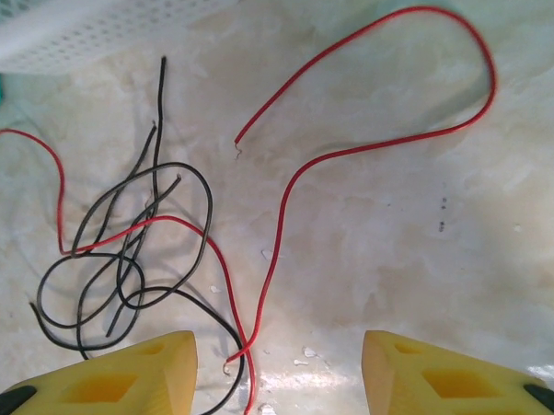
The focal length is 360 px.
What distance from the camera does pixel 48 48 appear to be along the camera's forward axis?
246mm

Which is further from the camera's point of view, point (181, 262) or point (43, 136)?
point (43, 136)

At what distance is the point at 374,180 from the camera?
23.2cm

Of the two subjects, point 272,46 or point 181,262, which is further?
point 181,262

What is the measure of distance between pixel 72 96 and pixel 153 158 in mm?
111

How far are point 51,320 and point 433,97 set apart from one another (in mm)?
351

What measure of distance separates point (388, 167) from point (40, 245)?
0.317 m

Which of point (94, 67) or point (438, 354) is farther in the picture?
point (94, 67)

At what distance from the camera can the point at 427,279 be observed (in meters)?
0.221

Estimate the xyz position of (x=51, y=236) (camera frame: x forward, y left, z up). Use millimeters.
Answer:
(331, 207, -26)

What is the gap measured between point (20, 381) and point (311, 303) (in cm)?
30.9

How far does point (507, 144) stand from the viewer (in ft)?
0.678

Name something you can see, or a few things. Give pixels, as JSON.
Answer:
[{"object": "red cable", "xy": [277, 246]}]

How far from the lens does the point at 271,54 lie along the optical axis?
0.256 meters

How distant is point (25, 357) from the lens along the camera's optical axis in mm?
343

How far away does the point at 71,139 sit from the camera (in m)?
0.322

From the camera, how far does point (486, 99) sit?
0.691ft

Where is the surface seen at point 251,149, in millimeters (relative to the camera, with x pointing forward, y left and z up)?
(262, 18, 42)
